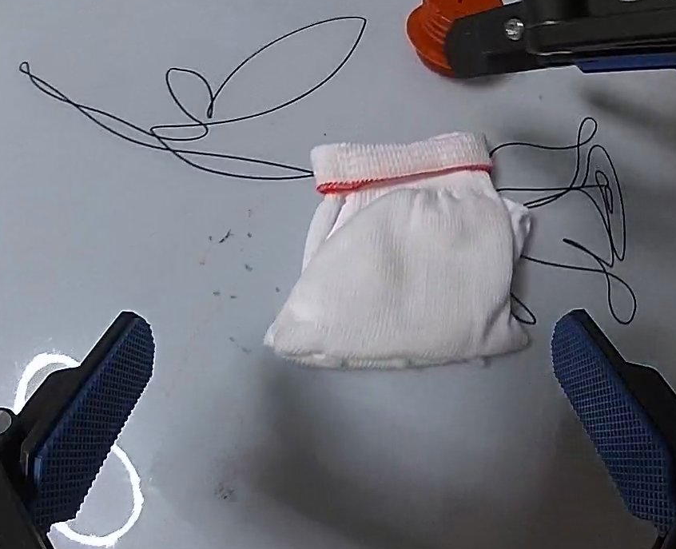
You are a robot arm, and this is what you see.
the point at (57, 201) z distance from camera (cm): 17.3
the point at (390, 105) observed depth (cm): 19.3
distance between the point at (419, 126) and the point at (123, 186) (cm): 12.0
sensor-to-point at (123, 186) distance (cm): 17.6
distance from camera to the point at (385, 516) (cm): 14.2
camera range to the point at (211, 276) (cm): 16.6
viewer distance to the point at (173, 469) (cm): 14.4
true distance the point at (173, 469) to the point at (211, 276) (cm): 6.7
